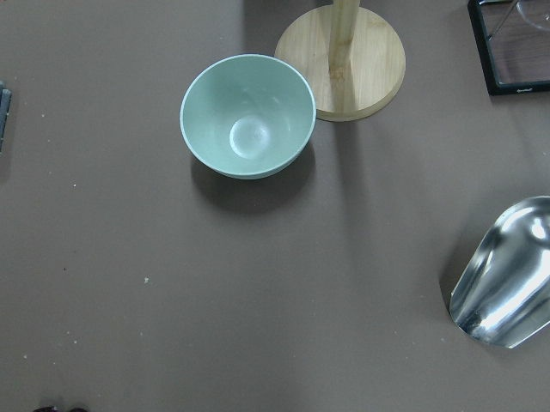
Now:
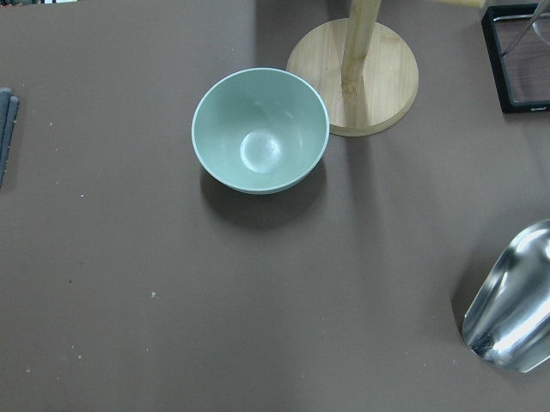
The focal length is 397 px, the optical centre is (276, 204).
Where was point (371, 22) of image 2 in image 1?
[355, 6]
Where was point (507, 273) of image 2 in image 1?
[493, 252]
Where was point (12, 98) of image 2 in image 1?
[4, 91]
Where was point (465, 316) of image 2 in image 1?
[452, 295]
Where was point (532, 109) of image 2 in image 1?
[518, 90]
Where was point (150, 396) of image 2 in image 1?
[145, 378]
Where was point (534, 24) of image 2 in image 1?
[518, 6]
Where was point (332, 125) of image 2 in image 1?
[319, 110]
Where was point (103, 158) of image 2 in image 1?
[95, 148]
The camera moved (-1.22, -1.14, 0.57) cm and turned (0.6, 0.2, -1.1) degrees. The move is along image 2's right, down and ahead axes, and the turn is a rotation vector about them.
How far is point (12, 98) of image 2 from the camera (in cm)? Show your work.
Same point in image 1: (4, 91)
Lens distortion: small
With the camera's turn undone = (4, 91) rotated by (-0.6, -0.2, 1.1) degrees = (5, 90)
Parallax in y = 90 - 98 = -8 px, too small to triangulate
Estimated depth ≈ 46.6 cm
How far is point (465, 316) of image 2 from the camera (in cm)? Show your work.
Same point in image 1: (452, 295)
Lens distortion: small
With the camera's turn undone = (452, 295) rotated by (-0.6, -0.2, 1.1) degrees = (449, 303)
Parallax in x = 449 - 465 = -16 px
Pixels from centre = 449 - 276 = 173 px
Depth = (focal length * move right - pixels from centre * move ahead) / parallax = (397 * (-1.22) - 173 * 0.57) / (-16) = (-484.34 - 98.61) / (-16) = -582.95 / (-16) = 36.4 cm
